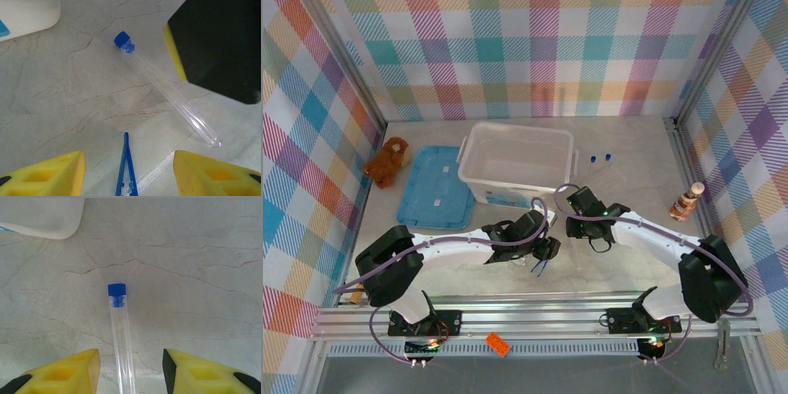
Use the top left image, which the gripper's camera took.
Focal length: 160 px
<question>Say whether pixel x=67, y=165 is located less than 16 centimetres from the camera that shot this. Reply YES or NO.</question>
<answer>YES</answer>
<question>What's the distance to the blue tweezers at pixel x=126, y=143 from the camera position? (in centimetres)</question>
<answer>15.4 centimetres</answer>
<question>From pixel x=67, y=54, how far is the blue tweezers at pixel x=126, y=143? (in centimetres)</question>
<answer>10.5 centimetres</answer>
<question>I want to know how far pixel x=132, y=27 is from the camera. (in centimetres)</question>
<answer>18.4 centimetres</answer>
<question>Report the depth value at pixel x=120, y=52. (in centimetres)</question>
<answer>17.4 centimetres</answer>
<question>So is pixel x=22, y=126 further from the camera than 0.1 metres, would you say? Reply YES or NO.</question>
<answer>YES</answer>
